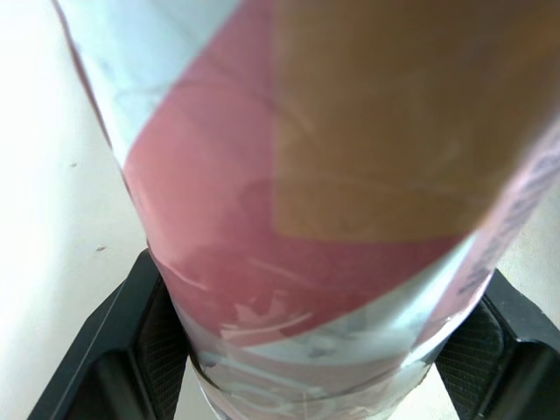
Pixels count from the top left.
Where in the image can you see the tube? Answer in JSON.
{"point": [333, 219]}
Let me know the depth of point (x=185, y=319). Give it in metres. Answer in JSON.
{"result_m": 0.065}
